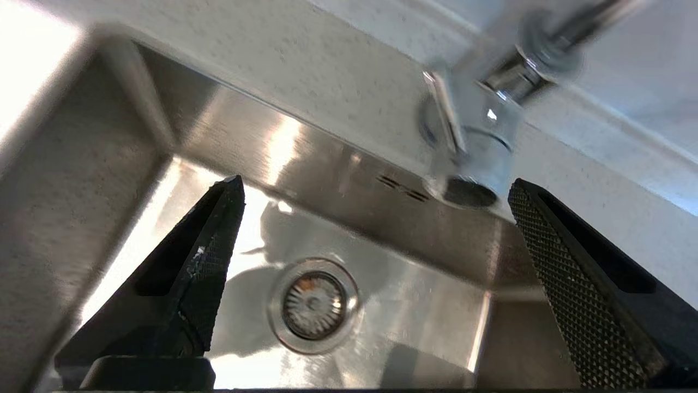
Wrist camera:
width of the round drain at [313, 306]: 11.0 centimeters
range the faucet at [473, 109] to the round drain at [313, 306]: 32.8 centimeters
camera depth of the round drain at [313, 306]: 45.2 centimeters
